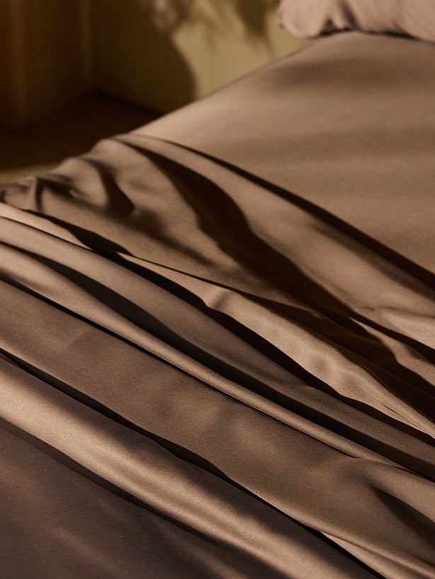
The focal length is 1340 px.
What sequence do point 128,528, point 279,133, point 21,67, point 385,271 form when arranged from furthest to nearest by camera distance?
1. point 21,67
2. point 279,133
3. point 385,271
4. point 128,528

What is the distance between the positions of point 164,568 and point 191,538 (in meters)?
0.04

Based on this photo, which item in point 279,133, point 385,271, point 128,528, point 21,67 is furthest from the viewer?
point 21,67

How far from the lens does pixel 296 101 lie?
1.59m

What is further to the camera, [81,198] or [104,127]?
[104,127]

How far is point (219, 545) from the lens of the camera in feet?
3.22

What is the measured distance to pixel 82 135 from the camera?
9.08 feet

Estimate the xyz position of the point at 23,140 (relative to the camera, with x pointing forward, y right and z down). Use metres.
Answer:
(2.75, -0.40, -0.31)

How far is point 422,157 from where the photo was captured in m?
1.47

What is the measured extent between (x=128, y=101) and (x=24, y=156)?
0.32 meters

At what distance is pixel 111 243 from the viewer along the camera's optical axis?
1.32 metres

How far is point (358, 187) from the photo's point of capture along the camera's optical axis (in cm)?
144

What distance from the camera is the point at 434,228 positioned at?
53.8 inches

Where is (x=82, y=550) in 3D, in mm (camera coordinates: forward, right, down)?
(963, -95, 184)

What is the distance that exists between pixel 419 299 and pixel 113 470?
35cm

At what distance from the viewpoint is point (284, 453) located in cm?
104

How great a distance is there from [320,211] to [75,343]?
36cm

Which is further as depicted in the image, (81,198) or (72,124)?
(72,124)

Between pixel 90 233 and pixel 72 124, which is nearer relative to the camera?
pixel 90 233

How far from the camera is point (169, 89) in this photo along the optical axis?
2.81 meters

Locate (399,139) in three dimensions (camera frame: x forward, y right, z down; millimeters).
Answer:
(1503, 204, -169)

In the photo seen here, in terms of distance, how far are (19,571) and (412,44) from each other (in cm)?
96

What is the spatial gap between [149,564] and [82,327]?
0.91 ft
